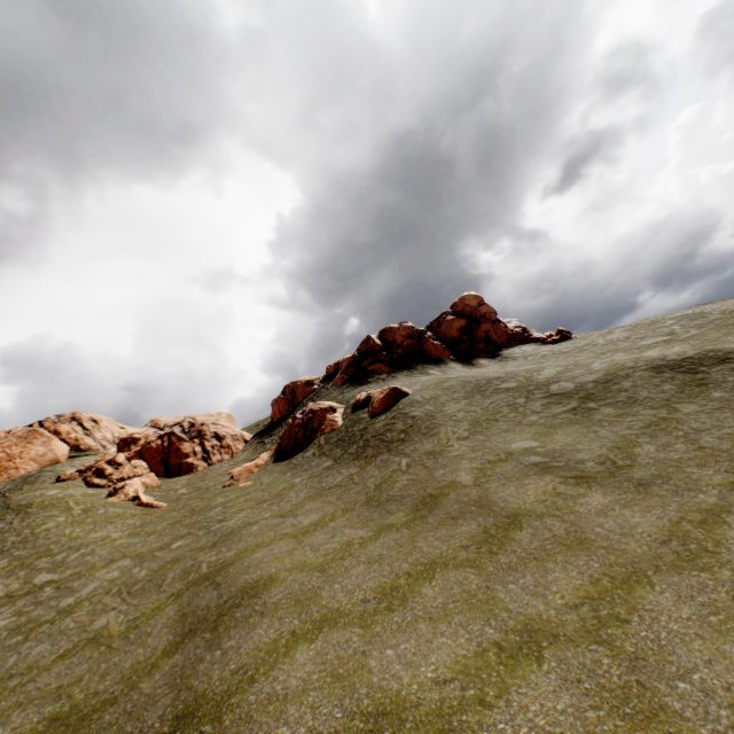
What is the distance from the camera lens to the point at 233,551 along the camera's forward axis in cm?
1388

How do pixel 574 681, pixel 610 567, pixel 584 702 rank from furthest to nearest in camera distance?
pixel 610 567 → pixel 574 681 → pixel 584 702

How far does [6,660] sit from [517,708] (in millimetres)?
15382

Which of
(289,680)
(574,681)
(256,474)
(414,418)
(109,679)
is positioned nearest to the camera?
(574,681)

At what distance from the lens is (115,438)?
196 ft

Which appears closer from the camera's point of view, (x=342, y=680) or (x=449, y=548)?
(x=342, y=680)

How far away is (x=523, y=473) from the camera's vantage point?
13.1 meters

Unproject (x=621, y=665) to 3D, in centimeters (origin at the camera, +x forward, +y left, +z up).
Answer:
(562, -389, -458)

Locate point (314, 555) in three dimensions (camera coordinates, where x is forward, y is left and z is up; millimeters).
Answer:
(11688, 1662, -6008)

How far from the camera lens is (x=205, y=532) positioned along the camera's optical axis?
17.4 meters

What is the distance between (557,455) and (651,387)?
21.1 ft

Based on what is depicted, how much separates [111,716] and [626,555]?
11.8 m

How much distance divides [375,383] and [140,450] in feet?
79.2

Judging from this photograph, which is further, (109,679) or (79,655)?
(79,655)

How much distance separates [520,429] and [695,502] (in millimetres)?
7589

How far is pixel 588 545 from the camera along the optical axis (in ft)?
28.6

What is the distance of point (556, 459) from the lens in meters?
13.4

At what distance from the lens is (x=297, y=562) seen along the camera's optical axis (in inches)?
452

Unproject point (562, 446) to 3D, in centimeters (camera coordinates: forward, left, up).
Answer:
(1427, -761, -310)

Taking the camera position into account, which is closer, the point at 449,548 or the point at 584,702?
the point at 584,702

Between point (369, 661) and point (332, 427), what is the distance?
20.1m

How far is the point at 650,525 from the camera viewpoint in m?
8.91

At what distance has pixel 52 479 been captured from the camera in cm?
2916
